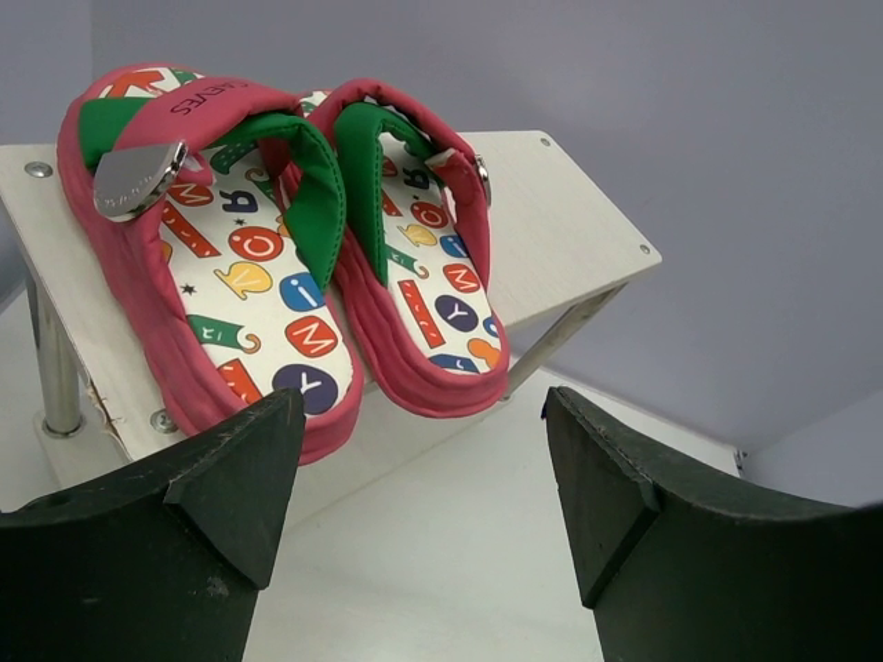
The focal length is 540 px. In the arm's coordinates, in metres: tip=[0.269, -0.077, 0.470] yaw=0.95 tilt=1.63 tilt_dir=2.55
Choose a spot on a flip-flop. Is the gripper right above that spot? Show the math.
Flip-flop: at (173, 152)
Spot straight below the gripper: below the image
Error right in the image ≈ -0.097 m
Error up in the image ≈ 0.101 m
Image right, in the arm's axes = (cos(yaw), sin(yaw)) = (cos(0.95), sin(0.95)) = (0.582, 0.813)
Image up, in the arm's axes = (-sin(yaw), cos(yaw)) = (-0.813, 0.582)
Move = error right * image right + error up * image up = -0.097 * (0.582, 0.813) + 0.101 * (-0.813, 0.582) = (-0.139, -0.020) m
Target = tip + move = (0.269, -0.077) + (-0.139, -0.020) = (0.130, -0.097) m
Length of the move = sqrt((-0.139)^2 + (-0.020)^2) = 0.140 m
Lined up (within 0.02 m)? 0.140 >= 0.02, so no
